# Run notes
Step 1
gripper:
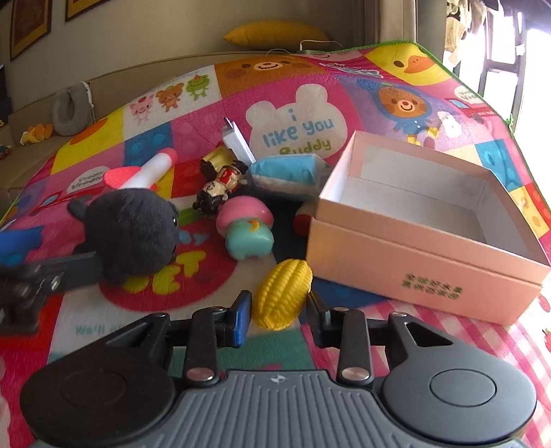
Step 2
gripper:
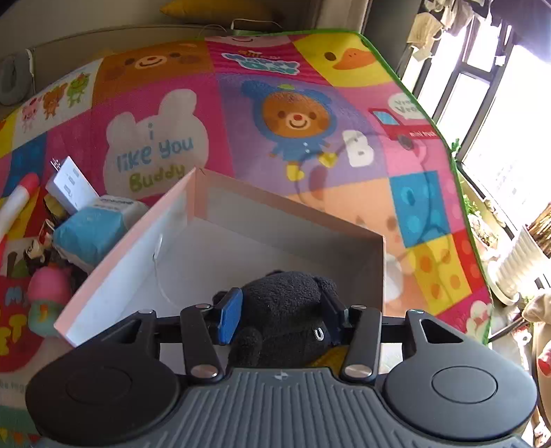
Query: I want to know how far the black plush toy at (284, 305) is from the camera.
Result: about 133 millimetres
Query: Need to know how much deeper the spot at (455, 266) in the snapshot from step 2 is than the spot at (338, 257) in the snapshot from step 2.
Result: about 55 millimetres
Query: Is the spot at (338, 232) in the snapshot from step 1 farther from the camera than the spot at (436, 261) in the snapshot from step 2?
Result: no
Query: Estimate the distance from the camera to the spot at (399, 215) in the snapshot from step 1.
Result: about 275 millimetres
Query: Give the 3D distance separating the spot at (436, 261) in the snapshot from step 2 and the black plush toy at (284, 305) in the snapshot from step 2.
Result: about 287 millimetres
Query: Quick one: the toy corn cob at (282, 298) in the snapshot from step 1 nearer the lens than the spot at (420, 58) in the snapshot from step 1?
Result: yes
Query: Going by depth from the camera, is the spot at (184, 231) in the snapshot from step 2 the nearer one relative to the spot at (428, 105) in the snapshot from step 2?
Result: yes
